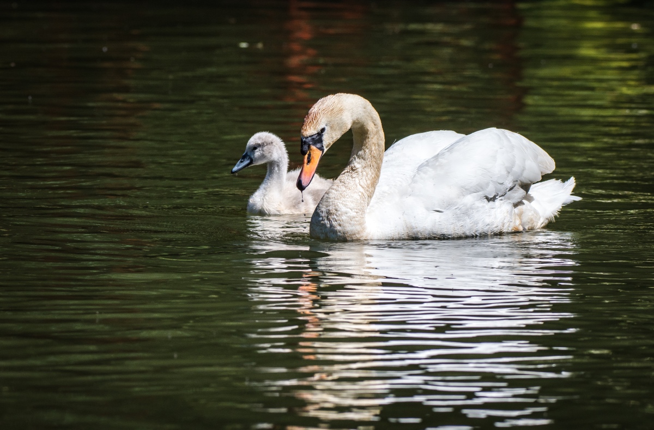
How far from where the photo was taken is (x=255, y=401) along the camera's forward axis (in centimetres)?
1036

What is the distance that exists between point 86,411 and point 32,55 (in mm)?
31510

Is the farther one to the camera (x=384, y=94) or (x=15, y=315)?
(x=384, y=94)

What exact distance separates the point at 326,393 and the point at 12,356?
6.42 feet

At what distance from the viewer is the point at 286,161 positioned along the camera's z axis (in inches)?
870

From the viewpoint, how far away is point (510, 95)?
34125mm

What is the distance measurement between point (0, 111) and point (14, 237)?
13013mm

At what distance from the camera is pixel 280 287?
1450 cm

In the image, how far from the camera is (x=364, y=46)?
153 ft

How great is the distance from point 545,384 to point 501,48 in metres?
36.1

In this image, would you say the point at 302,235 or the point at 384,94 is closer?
the point at 302,235

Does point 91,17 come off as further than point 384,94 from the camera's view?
Yes

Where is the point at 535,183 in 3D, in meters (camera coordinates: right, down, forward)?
(2.00, -0.30, 20.78)

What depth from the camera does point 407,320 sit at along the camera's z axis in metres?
12.8

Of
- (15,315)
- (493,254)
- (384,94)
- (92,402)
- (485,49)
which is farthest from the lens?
(485,49)

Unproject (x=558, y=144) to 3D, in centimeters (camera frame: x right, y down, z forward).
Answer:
(283, -86, 2644)

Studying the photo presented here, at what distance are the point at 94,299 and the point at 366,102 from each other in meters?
4.47

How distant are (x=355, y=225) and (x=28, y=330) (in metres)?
5.39

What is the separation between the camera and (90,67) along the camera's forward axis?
38.6 metres

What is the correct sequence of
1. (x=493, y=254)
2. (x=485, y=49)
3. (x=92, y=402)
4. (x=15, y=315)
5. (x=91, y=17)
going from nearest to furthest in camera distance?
1. (x=92, y=402)
2. (x=15, y=315)
3. (x=493, y=254)
4. (x=485, y=49)
5. (x=91, y=17)

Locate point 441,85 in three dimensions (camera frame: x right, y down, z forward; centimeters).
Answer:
(192, -217, 3622)

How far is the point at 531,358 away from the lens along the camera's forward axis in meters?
11.6

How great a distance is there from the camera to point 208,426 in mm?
9789
